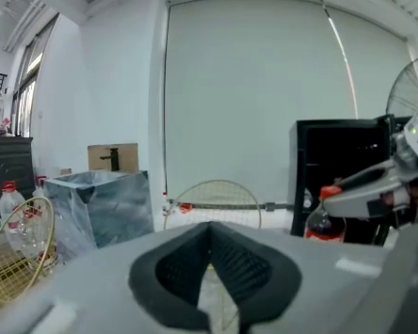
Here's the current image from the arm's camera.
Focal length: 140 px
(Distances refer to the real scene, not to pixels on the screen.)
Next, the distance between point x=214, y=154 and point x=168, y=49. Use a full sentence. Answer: The segment joining point x=214, y=154 and point x=168, y=49 has a length of 110.4 cm.
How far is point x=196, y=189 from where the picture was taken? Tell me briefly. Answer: The camera's distance to point x=196, y=189 comes out to 120.7 cm.
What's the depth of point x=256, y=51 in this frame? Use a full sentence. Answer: From where the picture was taken, point x=256, y=51 is about 94.8 cm away.
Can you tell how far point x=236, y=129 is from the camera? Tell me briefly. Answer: The z-distance from the camera to point x=236, y=129 is 108.3 cm.
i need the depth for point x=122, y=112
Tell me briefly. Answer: By my estimate, point x=122, y=112 is 97.1 cm from the camera.
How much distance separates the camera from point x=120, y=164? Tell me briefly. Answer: Point x=120, y=164 has a depth from the camera of 98.6 cm.
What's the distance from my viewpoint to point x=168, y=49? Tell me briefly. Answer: The camera is separated from point x=168, y=49 by 104.9 cm.
